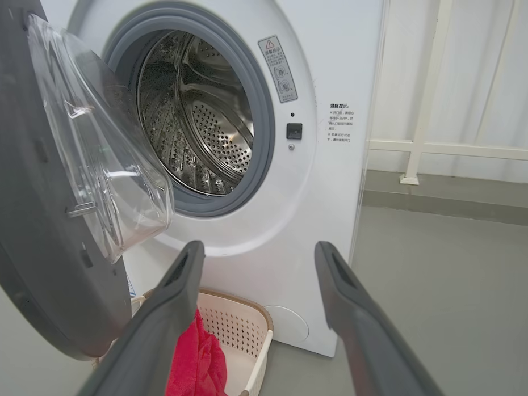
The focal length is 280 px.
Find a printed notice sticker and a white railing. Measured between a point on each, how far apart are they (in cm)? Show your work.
Printed notice sticker: pixel (269, 44), depth ~ 34.5 cm
White railing: pixel (418, 146), depth ~ 100.8 cm
Offset in the image plane ~ 59.2 cm
Depth offset = 100.8 - 34.5 = 66.3 cm
Total distance = sqrt(offset in the image plane**2 + depth offset**2) = sqrt(59.2**2 + 66.3**2) = 88.9 cm
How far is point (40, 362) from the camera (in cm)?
58.7
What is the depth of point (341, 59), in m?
0.308
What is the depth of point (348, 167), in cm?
35.6
